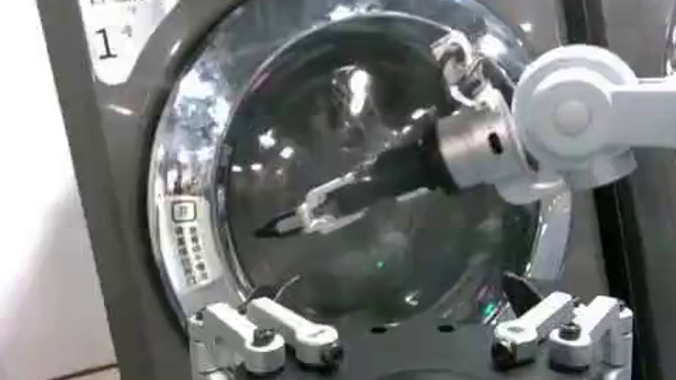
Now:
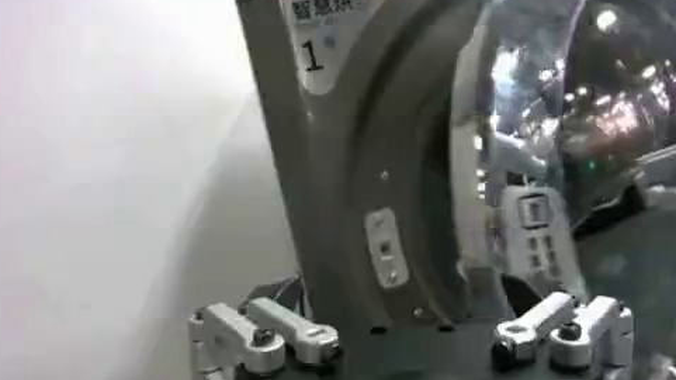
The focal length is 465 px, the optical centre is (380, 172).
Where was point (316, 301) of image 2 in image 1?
[107, 288]
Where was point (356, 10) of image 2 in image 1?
[155, 1]
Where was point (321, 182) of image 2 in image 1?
[112, 171]
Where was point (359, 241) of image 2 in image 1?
[149, 231]
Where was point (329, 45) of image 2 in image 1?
[125, 34]
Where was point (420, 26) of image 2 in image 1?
[224, 22]
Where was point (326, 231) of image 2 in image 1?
[117, 220]
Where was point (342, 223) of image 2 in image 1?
[132, 213]
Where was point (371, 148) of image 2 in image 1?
[167, 141]
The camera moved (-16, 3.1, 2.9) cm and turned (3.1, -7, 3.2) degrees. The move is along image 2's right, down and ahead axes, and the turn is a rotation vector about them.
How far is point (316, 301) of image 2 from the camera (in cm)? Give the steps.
In image 1: (107, 288)
Lens distortion: small
Corrected for the turn = (107, 288) rotated by (-3.1, 7, -3.2) degrees = (182, 320)
Parallax in x = 182 - 316 = -134 px
Pixels from centre = 182 - 380 = -198 px
Depth = (focal length * move right - pixels from centre * move ahead) / parallax = (465 * (-16) - (-198) * 2.9) / (-134) = (-7440 - (-574.2)) / (-134) = -6865.8 / (-134) = 51.2 cm
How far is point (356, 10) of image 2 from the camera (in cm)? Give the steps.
In image 1: (155, 1)
Lens distortion: small
Corrected for the turn = (155, 1) rotated by (-3.1, 7, -3.2) degrees = (217, 47)
Parallax in x = 217 - 356 = -139 px
Pixels from centre = 217 - 380 = -163 px
Depth = (focal length * move right - pixels from centre * move ahead) / parallax = (465 * (-16) - (-163) * 2.9) / (-139) = (-7440 - (-472.7)) / (-139) = -6967.3 / (-139) = 50.1 cm
